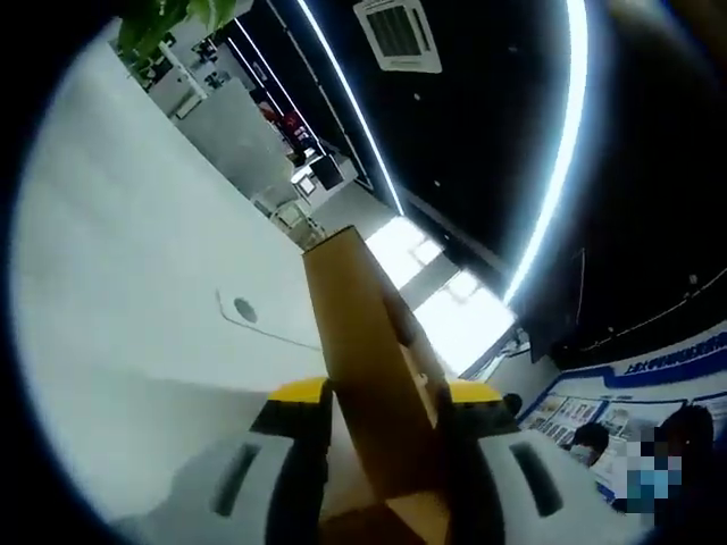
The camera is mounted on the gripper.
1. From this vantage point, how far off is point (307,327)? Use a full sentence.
Point (307,327) has a depth from the camera of 16.9 inches.
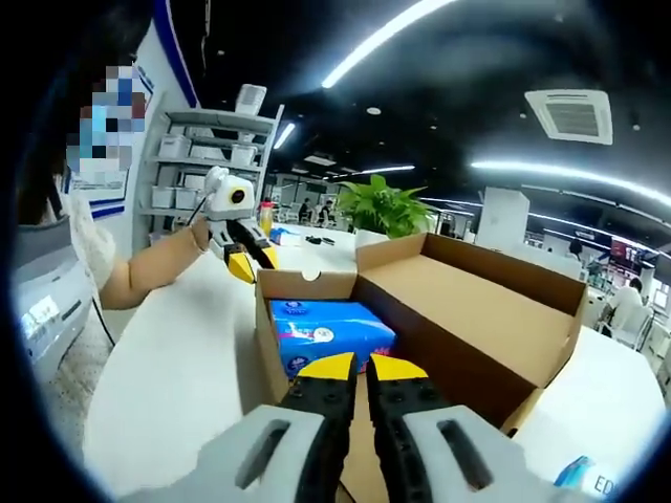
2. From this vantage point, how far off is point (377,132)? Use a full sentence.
Point (377,132) has a depth from the camera of 145.6 inches.
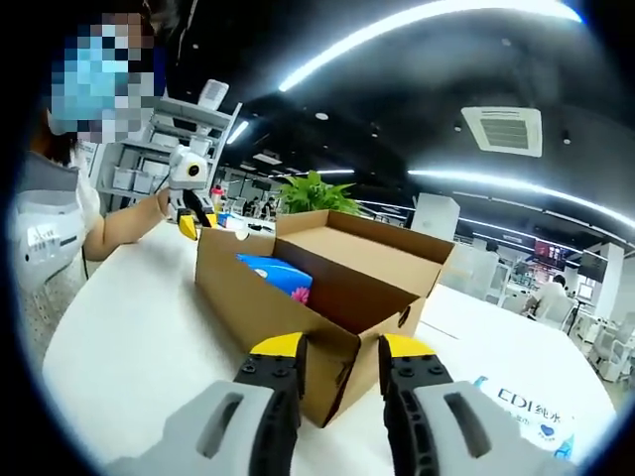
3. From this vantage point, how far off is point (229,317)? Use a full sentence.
Point (229,317) has a depth from the camera of 7.7 inches.
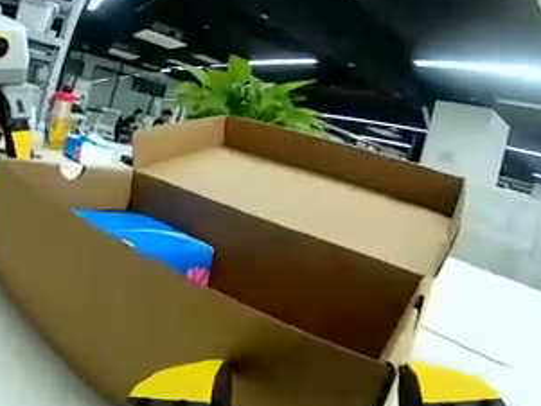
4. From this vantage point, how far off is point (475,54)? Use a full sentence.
Point (475,54) has a depth from the camera of 135.8 inches.
